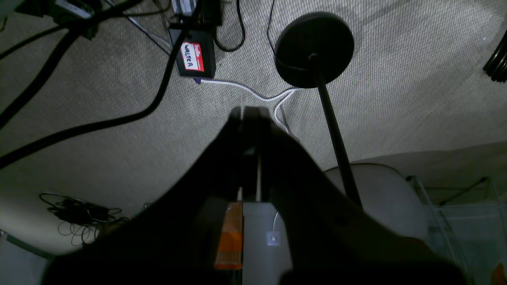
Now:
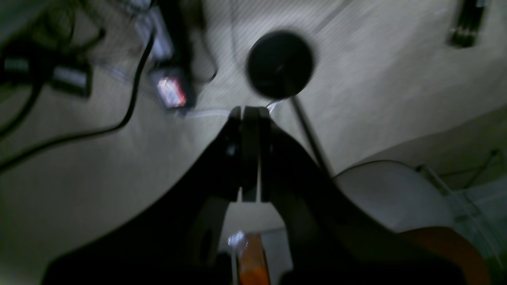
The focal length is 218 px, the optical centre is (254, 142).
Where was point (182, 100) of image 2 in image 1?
[200, 68]
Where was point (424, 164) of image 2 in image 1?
[415, 175]
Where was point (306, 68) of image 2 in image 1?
[341, 61]
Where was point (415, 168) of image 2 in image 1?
[405, 177]
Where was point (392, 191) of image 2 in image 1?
[381, 197]
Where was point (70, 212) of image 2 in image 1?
[59, 149]
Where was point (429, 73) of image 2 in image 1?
[459, 94]
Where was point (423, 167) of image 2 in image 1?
[413, 178]
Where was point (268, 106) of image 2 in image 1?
[287, 91]
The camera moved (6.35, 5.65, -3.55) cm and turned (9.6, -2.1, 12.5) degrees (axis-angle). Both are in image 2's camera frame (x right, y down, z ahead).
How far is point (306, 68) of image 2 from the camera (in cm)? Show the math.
In image 1: (341, 61)
Lens distortion: small
Without the rotation = (341, 61) rotated by (-9.6, 2.1, -12.5) degrees = (330, 83)
Shift in x = 330 - 306 = 24 px
Pixels from centre = 330 - 254 = 76 px
Depth = (focal length · move right - pixels from centre · move ahead) / shift = (218 · 6.35 - 76 · (-3.55)) / 24 = (1384.3 - (-269.8)) / 24 = 1654.1 / 24 = 68.9 cm
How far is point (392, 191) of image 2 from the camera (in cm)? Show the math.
In image 1: (381, 197)
Lens distortion: small
Without the rotation = (381, 197) rotated by (-9.6, 2.1, -12.5) degrees = (412, 207)
Shift in x = 412 - 392 = 20 px
Pixels from centre = 412 - 254 = 158 px
Depth = (focal length · move right - pixels from centre · move ahead) / shift = (218 · 6.35 - 158 · (-3.55)) / 20 = (1384.3 - (-560.9)) / 20 = 1945.2 / 20 = 97.3 cm
